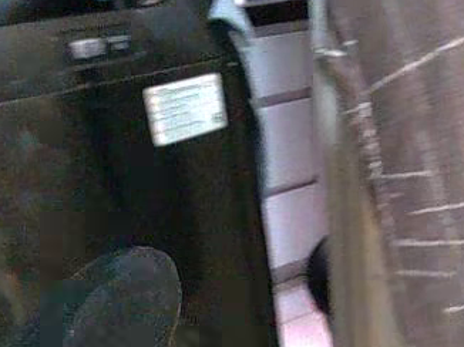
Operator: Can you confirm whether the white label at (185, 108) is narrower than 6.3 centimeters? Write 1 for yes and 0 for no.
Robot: 1
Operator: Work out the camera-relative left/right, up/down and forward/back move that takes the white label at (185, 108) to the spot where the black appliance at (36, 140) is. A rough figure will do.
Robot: 9 centimeters to the left, 3 centimeters down and 6 centimeters back
